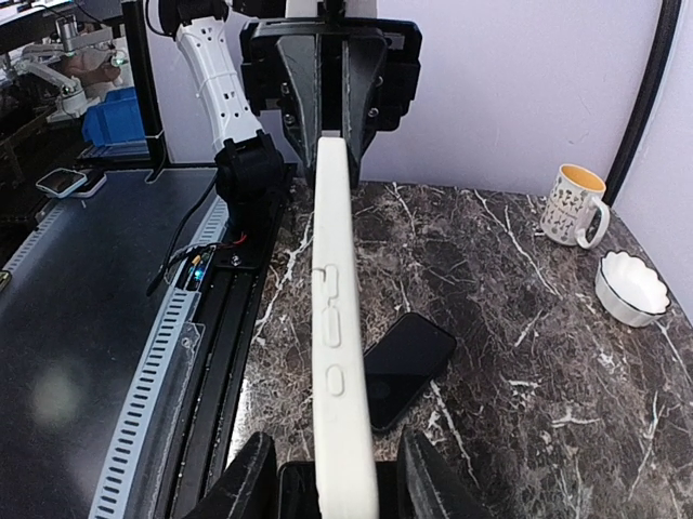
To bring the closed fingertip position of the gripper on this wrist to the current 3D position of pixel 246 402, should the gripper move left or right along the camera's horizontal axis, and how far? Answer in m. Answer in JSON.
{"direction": "left", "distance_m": 0.093}

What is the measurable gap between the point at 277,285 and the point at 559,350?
378 mm

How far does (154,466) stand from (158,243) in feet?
1.132

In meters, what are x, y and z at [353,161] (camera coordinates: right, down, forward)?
(0.007, -0.041, 0.149)

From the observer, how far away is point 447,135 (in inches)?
26.25

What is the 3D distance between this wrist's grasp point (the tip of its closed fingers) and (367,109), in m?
0.136

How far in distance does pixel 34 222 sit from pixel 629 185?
1260 mm

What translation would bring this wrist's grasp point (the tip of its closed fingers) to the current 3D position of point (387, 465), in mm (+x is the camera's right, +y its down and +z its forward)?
(46, 135, 207)

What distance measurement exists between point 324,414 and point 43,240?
711 millimetres

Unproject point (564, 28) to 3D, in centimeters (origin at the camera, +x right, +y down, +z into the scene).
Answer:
(41.9, -42.7, 49.9)

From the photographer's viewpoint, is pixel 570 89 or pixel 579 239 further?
pixel 570 89

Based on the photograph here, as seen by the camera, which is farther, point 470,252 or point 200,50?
point 470,252

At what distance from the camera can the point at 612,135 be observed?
0.627 meters

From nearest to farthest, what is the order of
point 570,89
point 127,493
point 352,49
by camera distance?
1. point 352,49
2. point 127,493
3. point 570,89

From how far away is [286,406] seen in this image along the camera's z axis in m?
0.357

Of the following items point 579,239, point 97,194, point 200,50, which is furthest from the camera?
point 97,194

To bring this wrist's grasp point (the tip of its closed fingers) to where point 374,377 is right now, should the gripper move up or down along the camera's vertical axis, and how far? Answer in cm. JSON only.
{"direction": "down", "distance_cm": 7.1}

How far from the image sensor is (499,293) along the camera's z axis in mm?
479

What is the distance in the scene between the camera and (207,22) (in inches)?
16.23

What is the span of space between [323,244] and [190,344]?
13.96 inches

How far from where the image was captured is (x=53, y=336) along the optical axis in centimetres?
38.9

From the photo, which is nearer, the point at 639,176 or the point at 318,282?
the point at 318,282

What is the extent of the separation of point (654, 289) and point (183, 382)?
0.681 m

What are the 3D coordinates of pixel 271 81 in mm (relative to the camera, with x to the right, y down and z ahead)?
(-38, -104, 196)

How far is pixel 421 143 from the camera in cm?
67.9

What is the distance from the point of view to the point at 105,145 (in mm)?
794

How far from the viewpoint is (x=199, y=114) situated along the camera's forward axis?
0.659 metres
